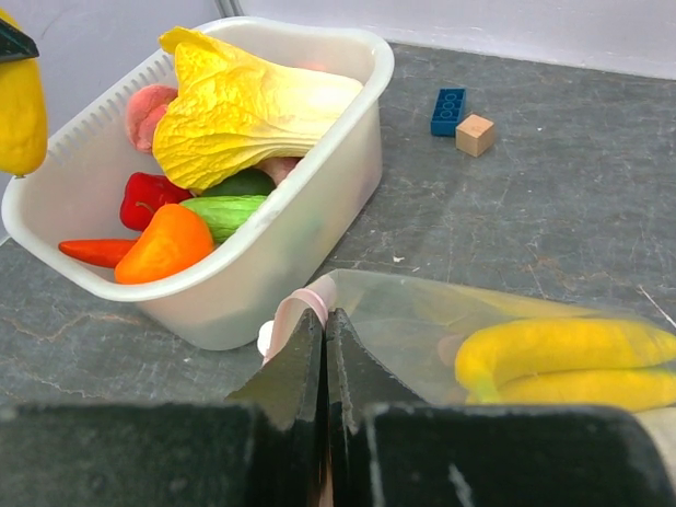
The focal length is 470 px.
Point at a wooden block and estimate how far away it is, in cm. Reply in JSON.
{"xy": [476, 131], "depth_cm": 50.8}
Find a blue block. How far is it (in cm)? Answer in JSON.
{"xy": [450, 103], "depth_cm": 55.5}
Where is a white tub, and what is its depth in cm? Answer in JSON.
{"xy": [211, 303], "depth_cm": 36.1}
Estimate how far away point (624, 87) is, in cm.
53.9
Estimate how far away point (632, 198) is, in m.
0.449
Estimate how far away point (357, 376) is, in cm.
9.1
